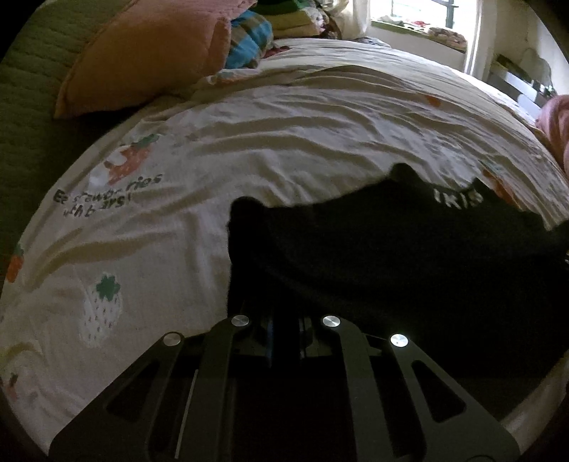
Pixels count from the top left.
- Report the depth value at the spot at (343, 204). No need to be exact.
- 19 cm
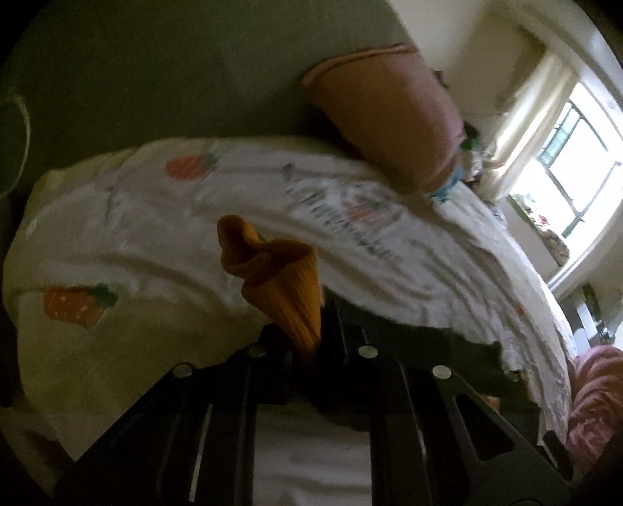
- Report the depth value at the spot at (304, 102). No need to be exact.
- 50 cm
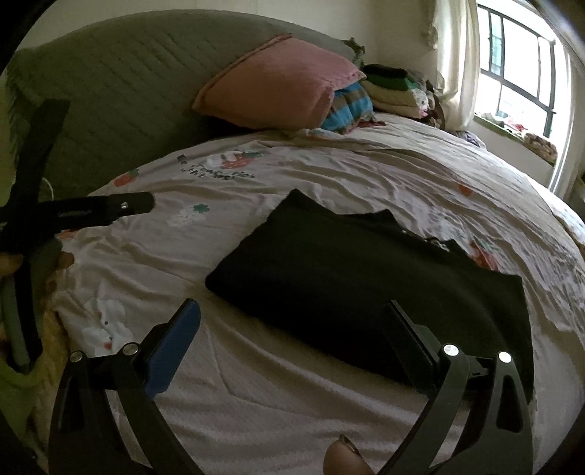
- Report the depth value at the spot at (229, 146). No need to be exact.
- 58 cm
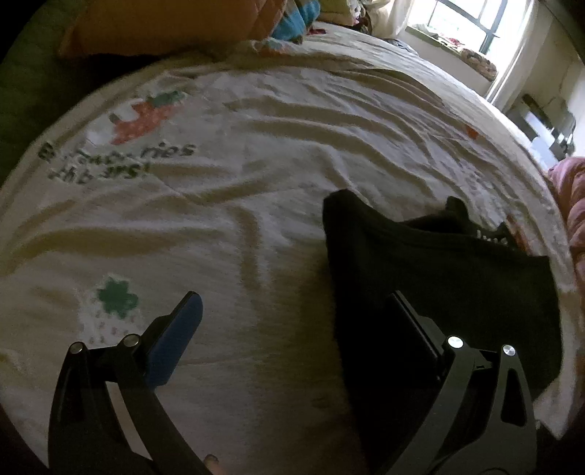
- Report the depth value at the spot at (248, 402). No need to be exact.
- 10 cm
